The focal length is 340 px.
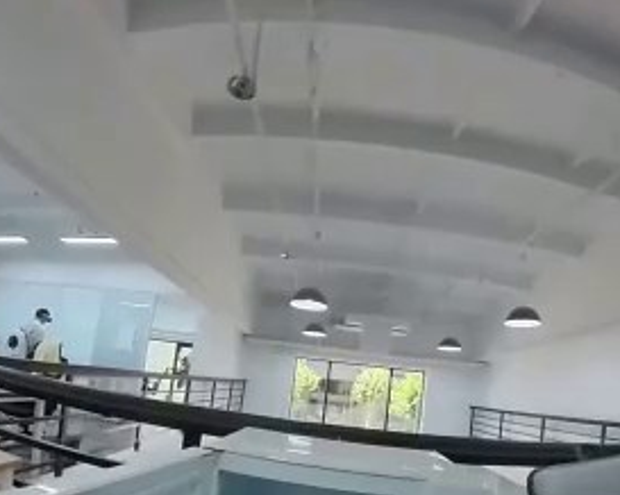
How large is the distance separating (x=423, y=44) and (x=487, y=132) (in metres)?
1.28

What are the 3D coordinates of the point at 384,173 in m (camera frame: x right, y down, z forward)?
(0.886, -0.897, 4.159)

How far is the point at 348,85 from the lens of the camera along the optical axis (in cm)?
319.1

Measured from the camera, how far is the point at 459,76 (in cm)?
287.2

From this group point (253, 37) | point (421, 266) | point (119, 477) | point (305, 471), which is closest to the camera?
point (119, 477)

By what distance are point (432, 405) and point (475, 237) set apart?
10.236ft

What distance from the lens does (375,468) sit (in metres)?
0.45

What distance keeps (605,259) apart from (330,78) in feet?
15.32

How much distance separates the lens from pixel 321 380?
18.675 ft

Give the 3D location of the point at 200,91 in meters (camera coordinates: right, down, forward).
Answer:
(-1.047, -1.570, 3.324)

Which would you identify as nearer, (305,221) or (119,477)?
(119,477)

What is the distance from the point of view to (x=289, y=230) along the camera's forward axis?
17.396 ft

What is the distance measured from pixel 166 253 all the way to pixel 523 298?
5.87 meters

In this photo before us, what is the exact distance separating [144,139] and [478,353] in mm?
6337

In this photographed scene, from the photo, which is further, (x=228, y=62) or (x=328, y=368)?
(x=328, y=368)

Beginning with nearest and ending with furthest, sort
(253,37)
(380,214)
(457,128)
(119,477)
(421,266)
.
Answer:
(119,477), (253,37), (457,128), (380,214), (421,266)

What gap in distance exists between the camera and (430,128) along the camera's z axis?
3.61 meters

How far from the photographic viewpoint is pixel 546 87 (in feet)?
8.90

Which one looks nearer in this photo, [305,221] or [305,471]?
[305,471]

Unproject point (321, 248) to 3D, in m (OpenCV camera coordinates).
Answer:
(0.181, 0.012, 5.518)

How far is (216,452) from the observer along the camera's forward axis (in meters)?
0.45

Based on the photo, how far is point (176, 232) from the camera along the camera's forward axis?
3.81m

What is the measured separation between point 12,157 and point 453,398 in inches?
267.31
